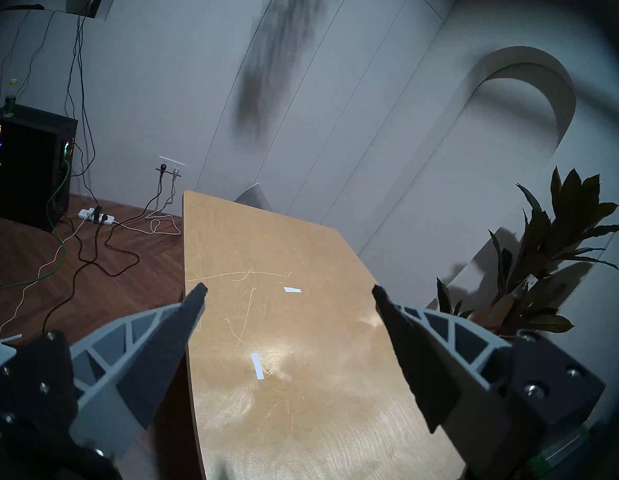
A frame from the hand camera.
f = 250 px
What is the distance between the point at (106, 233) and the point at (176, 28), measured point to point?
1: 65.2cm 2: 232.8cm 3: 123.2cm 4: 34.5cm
3: 123.2cm
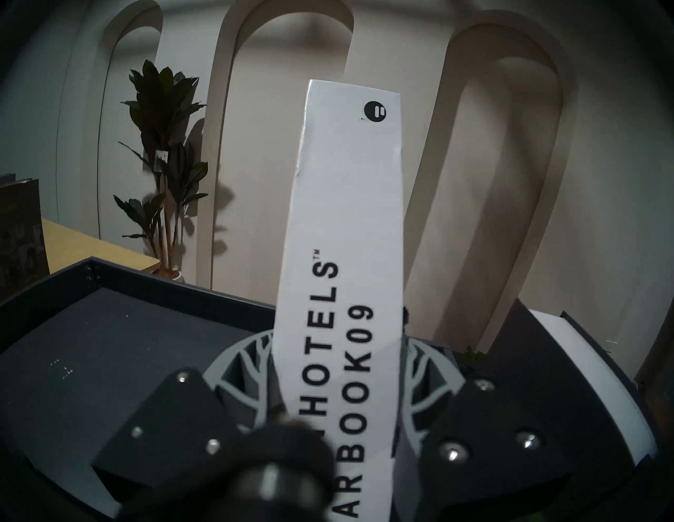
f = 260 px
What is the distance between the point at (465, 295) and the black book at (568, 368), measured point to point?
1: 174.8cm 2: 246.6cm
1: 174.8cm
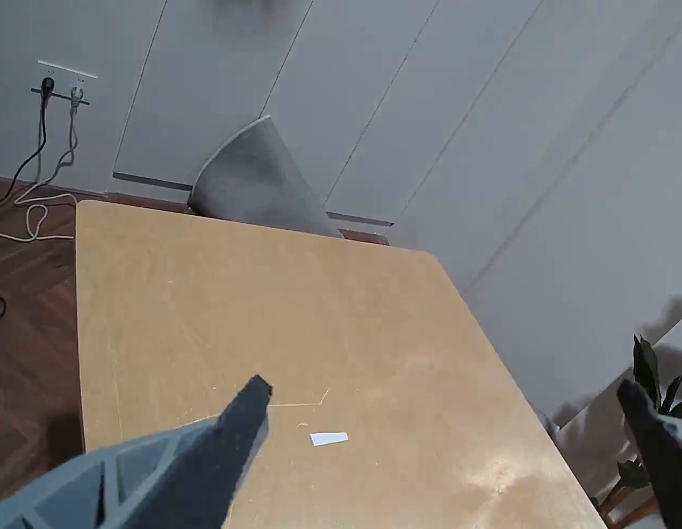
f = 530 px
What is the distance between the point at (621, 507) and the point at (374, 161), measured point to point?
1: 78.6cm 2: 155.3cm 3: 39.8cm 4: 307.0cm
2: 155.3cm
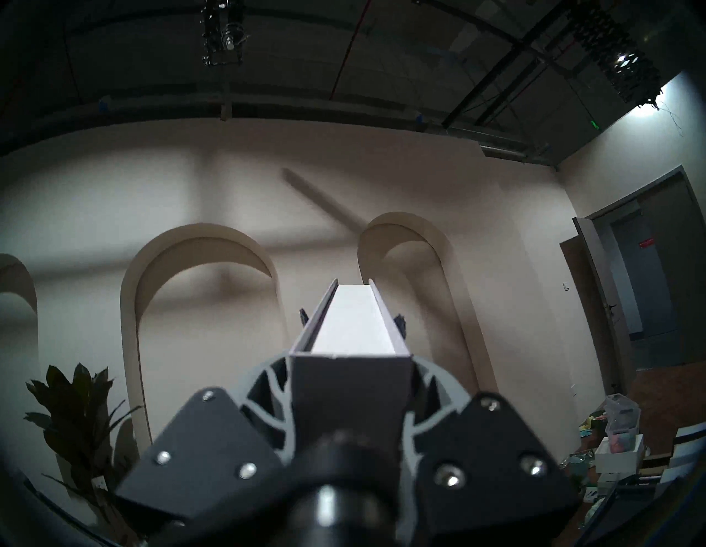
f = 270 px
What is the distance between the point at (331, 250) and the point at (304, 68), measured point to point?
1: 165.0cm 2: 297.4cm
2: 297.4cm
